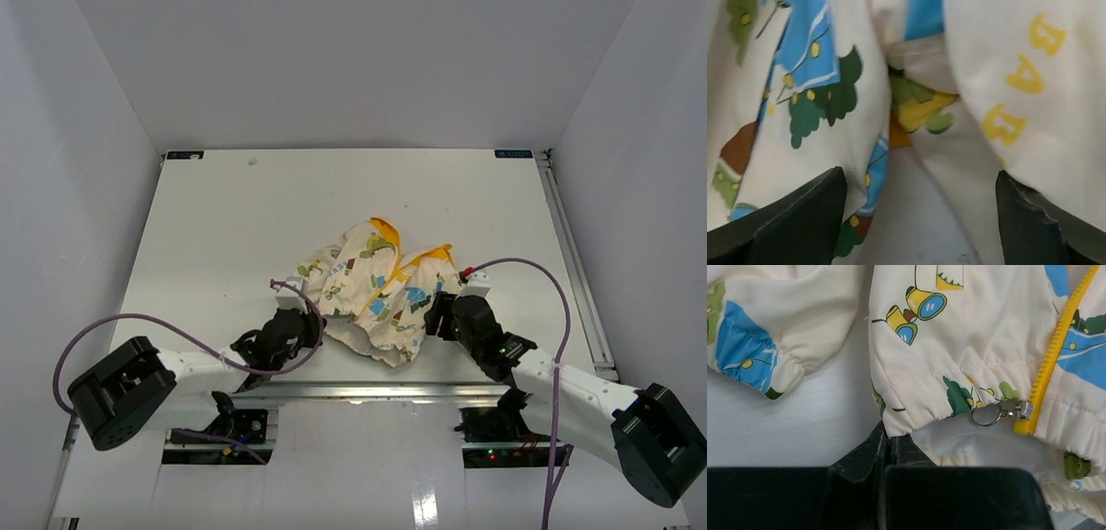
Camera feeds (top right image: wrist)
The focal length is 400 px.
Is the jacket at pixel [1068, 91] to the gripper's left or to its right?
To reach the jacket at pixel [1068, 91], the hand has to go right.
